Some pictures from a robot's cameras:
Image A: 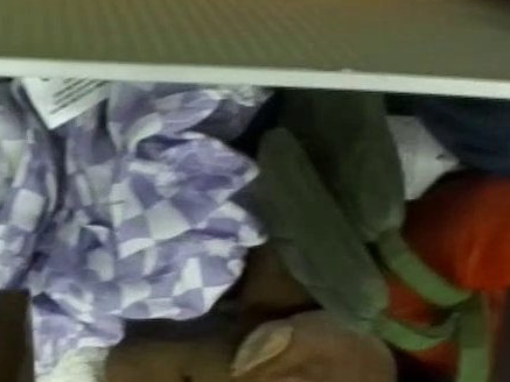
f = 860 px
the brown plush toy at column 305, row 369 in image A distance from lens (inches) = 14
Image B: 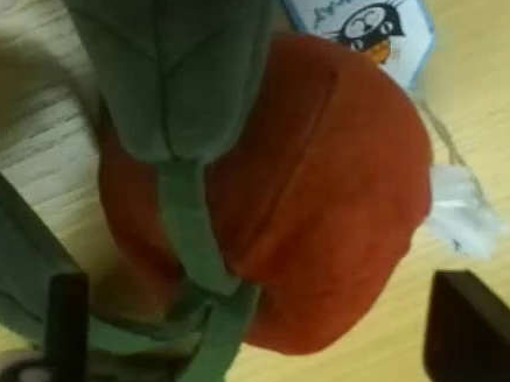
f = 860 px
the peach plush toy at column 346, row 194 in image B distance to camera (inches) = 8
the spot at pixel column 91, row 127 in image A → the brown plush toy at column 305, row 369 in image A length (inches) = 5
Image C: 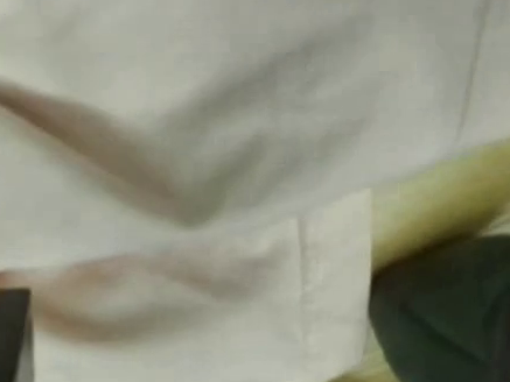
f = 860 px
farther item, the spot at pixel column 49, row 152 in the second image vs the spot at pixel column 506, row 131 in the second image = spot at pixel column 506, row 131 in the second image
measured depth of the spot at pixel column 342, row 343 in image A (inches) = 14
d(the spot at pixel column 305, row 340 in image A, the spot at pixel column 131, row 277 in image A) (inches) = 3
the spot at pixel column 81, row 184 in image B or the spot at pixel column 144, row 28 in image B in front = spot at pixel column 144, row 28 in image B
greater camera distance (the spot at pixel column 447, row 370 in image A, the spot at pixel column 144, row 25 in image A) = spot at pixel column 447, row 370 in image A
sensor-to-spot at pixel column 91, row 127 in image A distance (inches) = 13
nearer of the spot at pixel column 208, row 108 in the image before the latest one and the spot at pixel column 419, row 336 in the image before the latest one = spot at pixel column 208, row 108 in the image before the latest one
